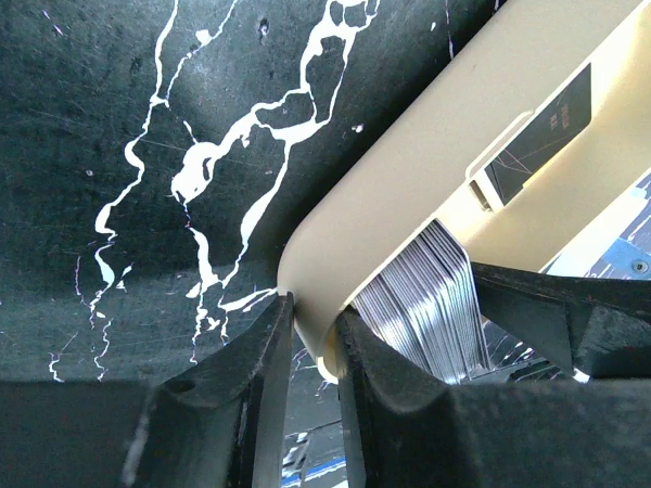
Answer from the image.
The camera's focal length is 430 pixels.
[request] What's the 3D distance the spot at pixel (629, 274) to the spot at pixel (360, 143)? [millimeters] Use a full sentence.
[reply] Between the spot at pixel (629, 274) and the spot at pixel (360, 143), the distance is 292 millimetres.
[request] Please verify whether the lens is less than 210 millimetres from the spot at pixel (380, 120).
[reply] yes
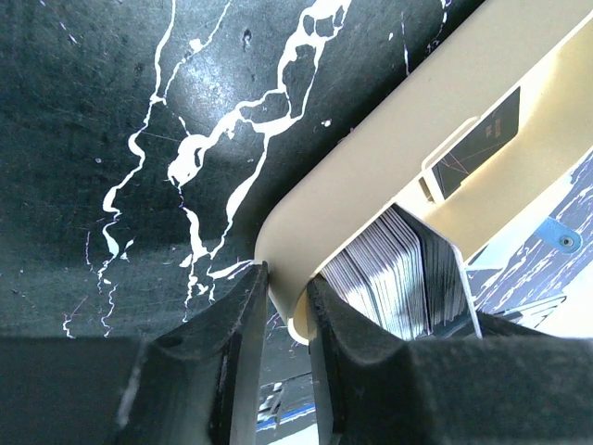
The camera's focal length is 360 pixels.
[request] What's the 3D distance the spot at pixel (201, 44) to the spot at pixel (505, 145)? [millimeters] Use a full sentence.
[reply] Between the spot at pixel (201, 44) and the spot at pixel (505, 145), the distance is 180 millimetres.
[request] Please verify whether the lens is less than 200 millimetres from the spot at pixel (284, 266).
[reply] yes
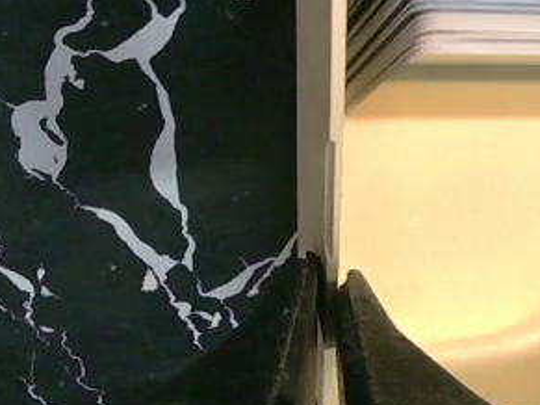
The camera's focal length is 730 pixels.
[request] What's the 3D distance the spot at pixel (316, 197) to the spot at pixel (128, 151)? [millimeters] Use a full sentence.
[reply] Between the spot at pixel (316, 197) and the spot at pixel (128, 151), the distance is 53 millimetres.
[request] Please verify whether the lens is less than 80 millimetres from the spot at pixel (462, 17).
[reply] no
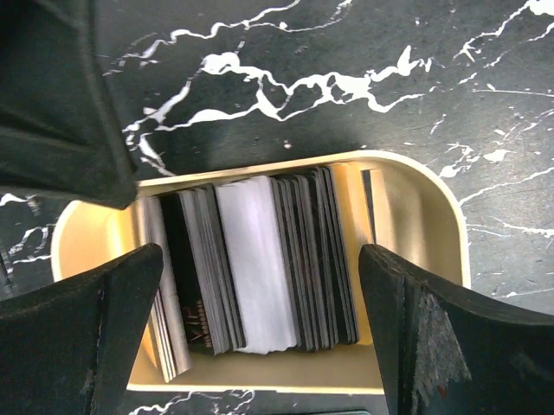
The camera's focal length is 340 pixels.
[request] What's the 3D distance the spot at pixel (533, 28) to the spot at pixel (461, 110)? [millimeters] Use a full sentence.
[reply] Between the spot at pixel (533, 28) and the spot at pixel (461, 110), the distance is 45 millimetres.
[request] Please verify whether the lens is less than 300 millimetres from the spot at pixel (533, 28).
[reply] yes
